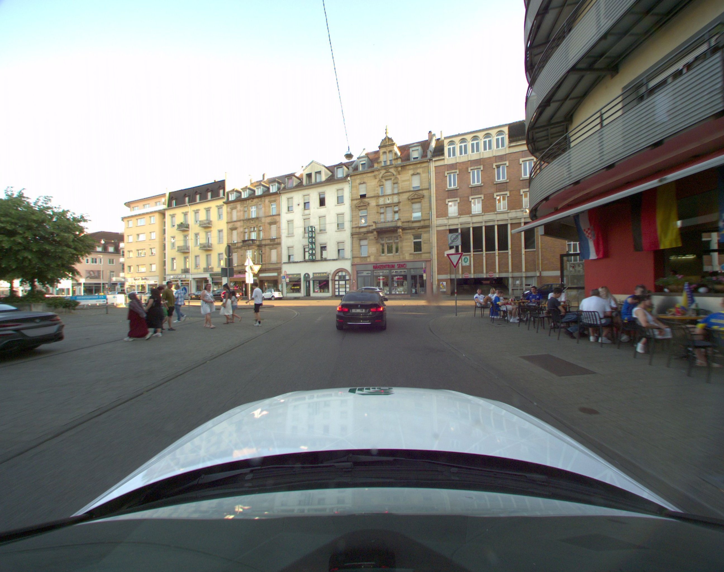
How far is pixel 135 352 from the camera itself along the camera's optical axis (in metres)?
7.07

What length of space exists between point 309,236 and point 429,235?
1643 centimetres

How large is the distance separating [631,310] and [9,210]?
27.4 metres

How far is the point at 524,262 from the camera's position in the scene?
95.7ft

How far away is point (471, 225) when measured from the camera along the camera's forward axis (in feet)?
102

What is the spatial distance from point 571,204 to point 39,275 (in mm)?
26969

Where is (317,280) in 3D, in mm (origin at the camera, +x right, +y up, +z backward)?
(-6988, 533, -37872)

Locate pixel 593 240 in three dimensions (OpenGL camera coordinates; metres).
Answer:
(6.54, 1.24, -7.81)

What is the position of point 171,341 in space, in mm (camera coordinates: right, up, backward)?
(-6112, -1766, -8482)

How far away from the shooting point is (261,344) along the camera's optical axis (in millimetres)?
7709

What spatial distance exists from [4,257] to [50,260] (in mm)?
1832

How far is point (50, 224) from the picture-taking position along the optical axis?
611 inches

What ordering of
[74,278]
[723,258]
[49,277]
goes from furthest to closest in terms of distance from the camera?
[723,258] > [74,278] > [49,277]

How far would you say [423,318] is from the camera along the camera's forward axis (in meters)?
12.7

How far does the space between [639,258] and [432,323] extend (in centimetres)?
608

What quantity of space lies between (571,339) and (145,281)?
6801 centimetres

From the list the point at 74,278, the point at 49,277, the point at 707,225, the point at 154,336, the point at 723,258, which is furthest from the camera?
the point at 723,258

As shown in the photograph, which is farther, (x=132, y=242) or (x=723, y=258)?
(x=132, y=242)

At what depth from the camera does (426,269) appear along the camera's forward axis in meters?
31.2

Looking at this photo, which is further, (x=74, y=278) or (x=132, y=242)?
(x=132, y=242)

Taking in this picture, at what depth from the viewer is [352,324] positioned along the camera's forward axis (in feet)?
28.9

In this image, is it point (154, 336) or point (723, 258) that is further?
point (723, 258)

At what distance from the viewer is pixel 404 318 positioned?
42.1ft
